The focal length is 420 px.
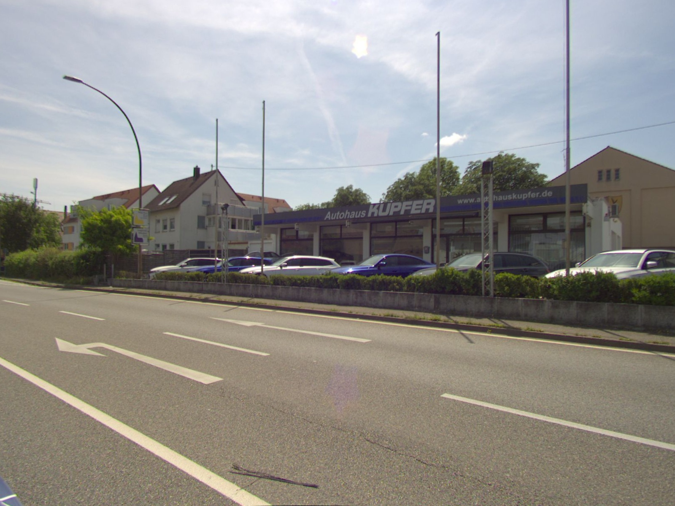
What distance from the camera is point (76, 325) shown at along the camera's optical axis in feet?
30.5

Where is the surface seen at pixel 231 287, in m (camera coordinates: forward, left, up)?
(15.54, 3.98, -1.27)

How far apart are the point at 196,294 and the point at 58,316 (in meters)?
6.15

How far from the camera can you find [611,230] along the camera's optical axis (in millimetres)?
21563

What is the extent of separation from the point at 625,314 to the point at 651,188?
154 feet

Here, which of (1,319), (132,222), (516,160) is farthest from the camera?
(516,160)

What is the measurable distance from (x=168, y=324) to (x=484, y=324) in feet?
22.6

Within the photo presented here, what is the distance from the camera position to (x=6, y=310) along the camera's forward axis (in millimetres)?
12451

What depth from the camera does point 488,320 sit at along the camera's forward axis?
940 centimetres

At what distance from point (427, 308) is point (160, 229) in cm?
4402

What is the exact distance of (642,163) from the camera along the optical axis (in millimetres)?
46020

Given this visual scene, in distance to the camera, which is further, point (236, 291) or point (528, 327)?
point (236, 291)

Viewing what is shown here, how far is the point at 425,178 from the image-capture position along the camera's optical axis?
4997 cm

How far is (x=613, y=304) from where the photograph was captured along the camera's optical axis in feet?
27.2

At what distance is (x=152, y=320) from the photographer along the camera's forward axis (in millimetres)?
10139

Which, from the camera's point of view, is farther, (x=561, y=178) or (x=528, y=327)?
(x=561, y=178)

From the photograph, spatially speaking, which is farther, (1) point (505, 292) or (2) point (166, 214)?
(2) point (166, 214)

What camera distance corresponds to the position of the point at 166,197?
166ft

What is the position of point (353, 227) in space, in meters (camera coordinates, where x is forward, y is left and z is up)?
(25.02, -0.91, 1.45)

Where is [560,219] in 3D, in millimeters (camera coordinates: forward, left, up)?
(20472, -10354, 1529)

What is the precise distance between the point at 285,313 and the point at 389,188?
41.4m

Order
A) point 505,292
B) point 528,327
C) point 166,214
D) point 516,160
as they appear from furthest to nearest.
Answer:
point 166,214, point 516,160, point 505,292, point 528,327

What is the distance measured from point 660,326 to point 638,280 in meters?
0.86
